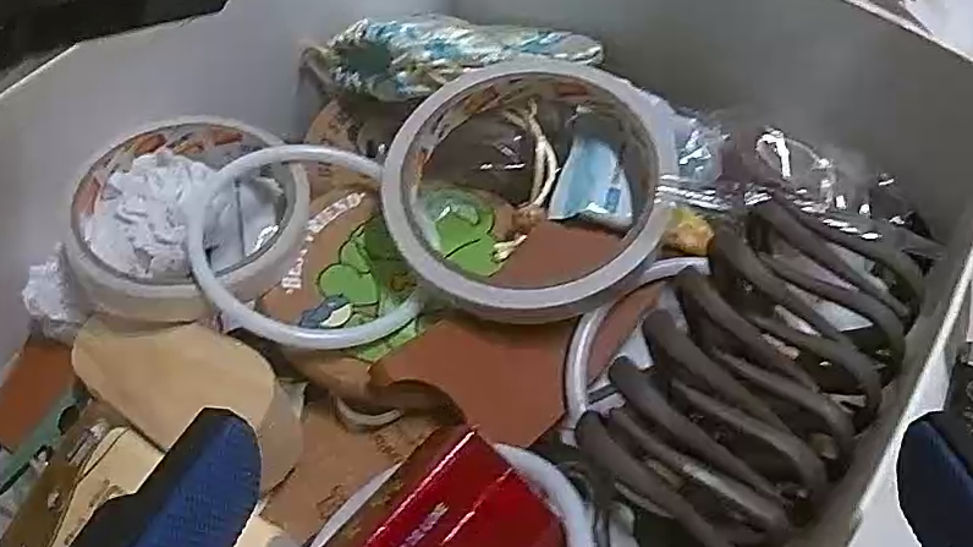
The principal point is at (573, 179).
> Compute the position of the tape roll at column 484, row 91 relative to the camera in cm. Axis convention: x right, y up, z forward.
(-3.4, 3.7, 25.3)
